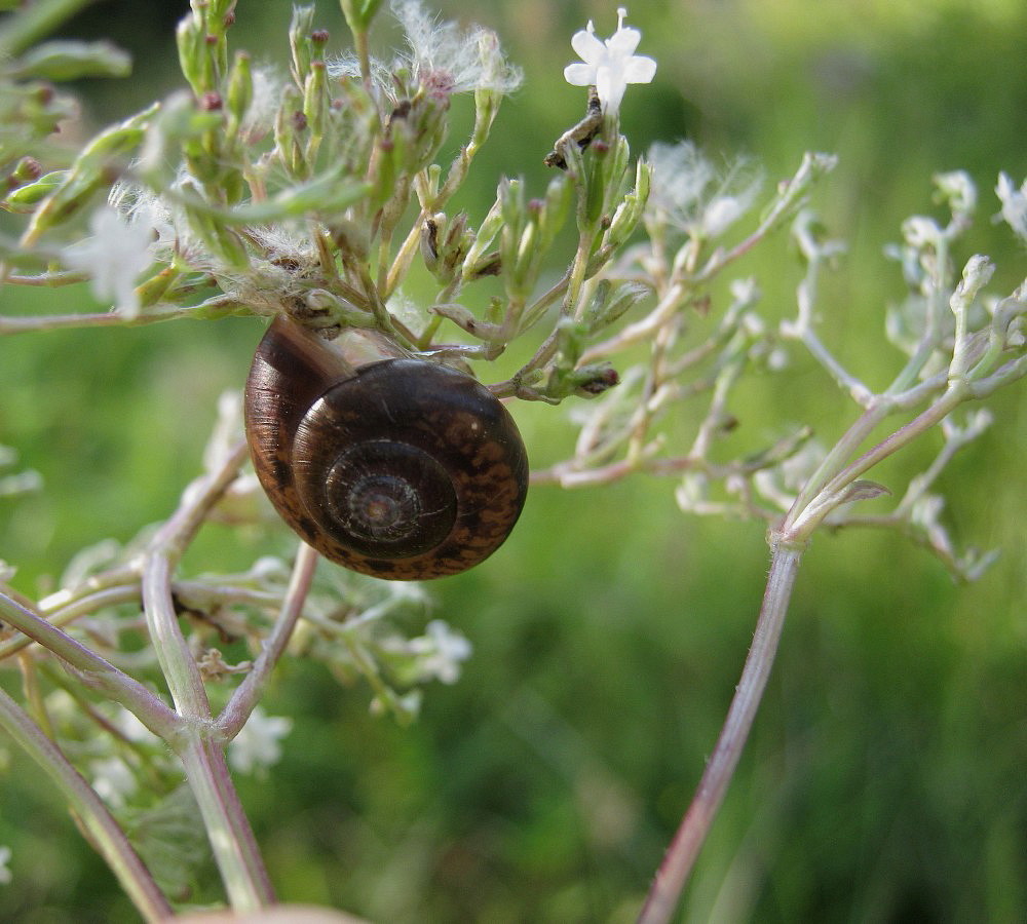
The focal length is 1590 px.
point-to-point distance the white flower at (114, 257)–point (325, 397): 0.8in
Distance (the snail shell at (381, 453), point (501, 451)): 0.3in
depth reading for the white flower at (114, 257): 3.4in
the snail shell at (381, 453) observed depth: 4.1in
point (368, 295) depth value: 4.0in
